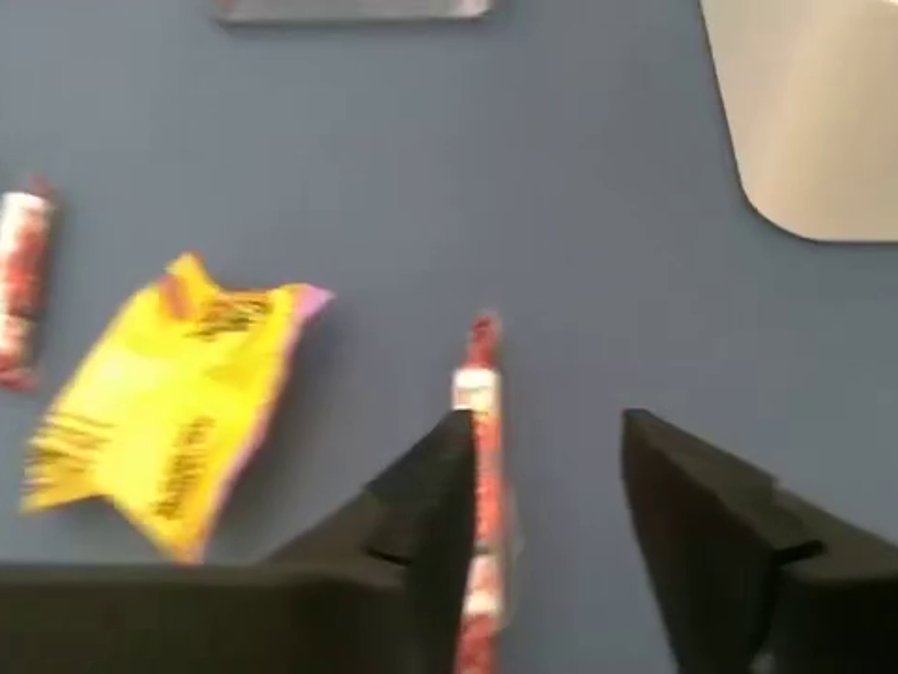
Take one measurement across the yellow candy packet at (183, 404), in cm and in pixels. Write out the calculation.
Actual size ≈ 4.9 cm
Edge pixels: (87, 358), (260, 441)
Size in pixels = sqrt((260 - 87)^2 + (441 - 358)^2) = 192 px
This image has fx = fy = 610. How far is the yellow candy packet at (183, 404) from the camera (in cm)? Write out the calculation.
Distance = focal length * actual size / size in pixels = 610 * 4.9 / 192 = 15.6 cm
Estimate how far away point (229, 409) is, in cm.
15.2
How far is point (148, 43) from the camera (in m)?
0.257
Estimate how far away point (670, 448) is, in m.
0.087
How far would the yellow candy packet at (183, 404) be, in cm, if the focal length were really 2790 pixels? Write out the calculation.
Distance = focal length * actual size / size in pixels = 2790 * 4.9 / 192 = 71.2 cm
